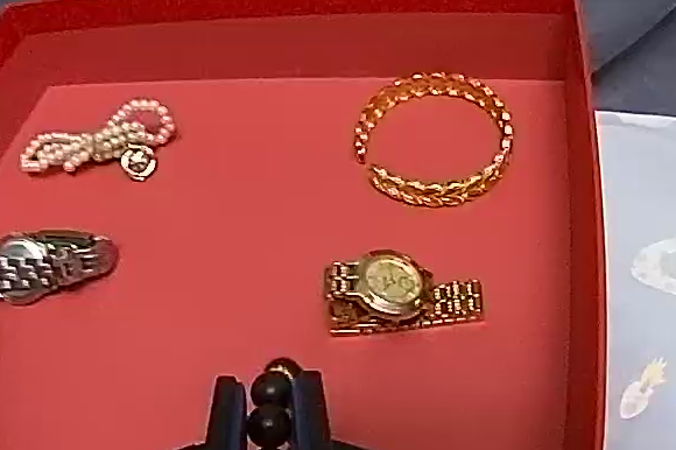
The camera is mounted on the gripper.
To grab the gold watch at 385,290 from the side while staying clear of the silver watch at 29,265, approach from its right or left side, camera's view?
Right.
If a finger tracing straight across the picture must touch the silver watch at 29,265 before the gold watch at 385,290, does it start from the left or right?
Left.
